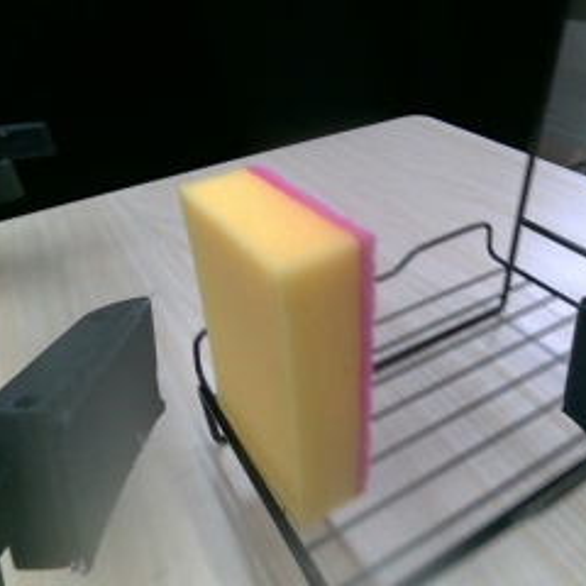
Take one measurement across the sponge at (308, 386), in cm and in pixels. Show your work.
True size: about 12.0 cm
Edges: (266, 169), (333, 509)
Size in pixels = sqrt((333 - 266)^2 + (509 - 169)^2) = 347 px
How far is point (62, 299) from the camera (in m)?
0.380
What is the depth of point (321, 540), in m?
0.220
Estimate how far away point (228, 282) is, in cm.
16.1
